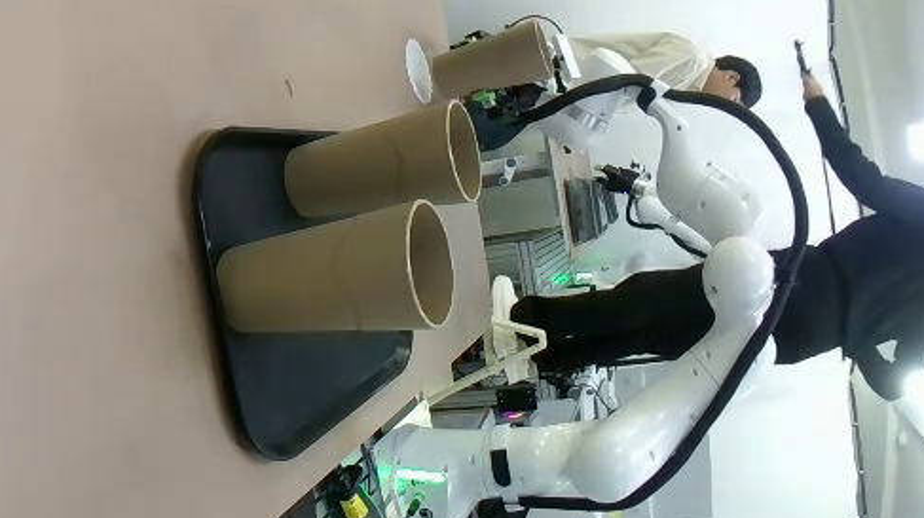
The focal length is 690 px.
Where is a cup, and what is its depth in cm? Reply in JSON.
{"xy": [410, 156], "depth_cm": 51.9}
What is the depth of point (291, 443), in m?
0.537
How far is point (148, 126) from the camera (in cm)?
41.9
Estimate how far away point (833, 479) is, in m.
2.900
